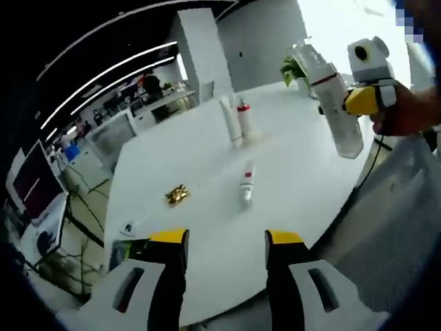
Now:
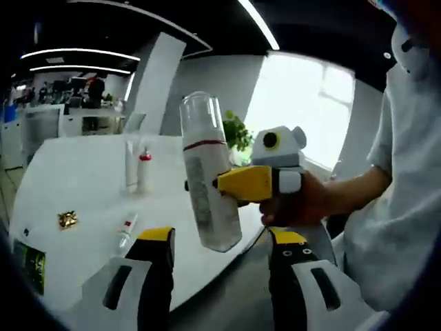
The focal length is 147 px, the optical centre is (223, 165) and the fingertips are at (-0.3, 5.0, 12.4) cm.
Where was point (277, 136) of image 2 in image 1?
[364, 49]
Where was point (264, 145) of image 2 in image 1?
[358, 58]
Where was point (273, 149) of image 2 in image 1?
[367, 62]
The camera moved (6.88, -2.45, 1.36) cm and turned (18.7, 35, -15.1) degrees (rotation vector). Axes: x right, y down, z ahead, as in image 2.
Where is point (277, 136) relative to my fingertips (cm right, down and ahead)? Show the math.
Match in image 1: (364, 49)
Lens distortion: too large to triangulate
Depth ≈ 19.3 cm
Right of the camera ≈ 7.6 cm
Down from the camera ≈ -4.0 cm
Offset = (right, down, depth) - fingertips = (7.6, -4.0, 19.3) - (-0.3, 5.0, 12.4) = (7.9, -9.0, 6.9) cm
Would closing now pinch that exact spot? no
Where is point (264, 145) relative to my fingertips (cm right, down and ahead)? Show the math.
Match in image 1: (358, 58)
Lens distortion: too large to triangulate
Depth ≈ 20.4 cm
Right of the camera ≈ 5.9 cm
Down from the camera ≈ -2.9 cm
Offset = (right, down, depth) - fingertips = (5.9, -2.9, 20.4) - (-0.3, 5.0, 12.4) = (6.2, -7.9, 8.0) cm
Would closing now pinch that exact spot? no
